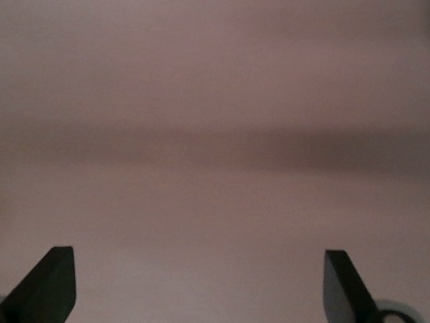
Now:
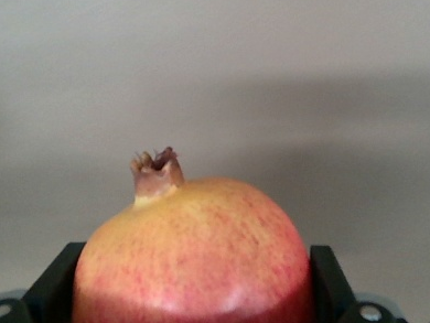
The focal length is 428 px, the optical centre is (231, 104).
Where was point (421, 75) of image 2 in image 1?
[256, 49]
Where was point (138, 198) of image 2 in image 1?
out of view
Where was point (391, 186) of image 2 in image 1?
[231, 153]
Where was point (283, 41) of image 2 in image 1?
[119, 9]
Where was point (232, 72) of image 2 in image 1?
[74, 37]
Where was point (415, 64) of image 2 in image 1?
[249, 38]
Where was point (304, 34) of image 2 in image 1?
[138, 3]
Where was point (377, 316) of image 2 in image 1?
on the gripper
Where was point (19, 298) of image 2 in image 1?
on the gripper
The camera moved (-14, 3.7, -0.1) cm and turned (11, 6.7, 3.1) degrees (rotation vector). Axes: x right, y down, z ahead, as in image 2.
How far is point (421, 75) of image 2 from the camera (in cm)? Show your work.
In image 1: (256, 49)
Lens distortion: small
Corrected for the turn = (256, 49) rotated by (-11, -6.7, -3.1) degrees = (205, 132)
Disparity in x = 205 − 421 = -216 px
Pixels from centre = 205 − 231 = -26 px
Depth = (focal length × move right − pixels from centre × move ahead) / disparity = (428 × (-14) − (-26) × (-0.1)) / (-216) = (-5992 − 2.6) / (-216) = -5994.6 / (-216) = 27.8 cm
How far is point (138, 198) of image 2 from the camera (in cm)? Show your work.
In image 1: out of view, so can't triangulate
Estimated depth ≈ 14.0 cm
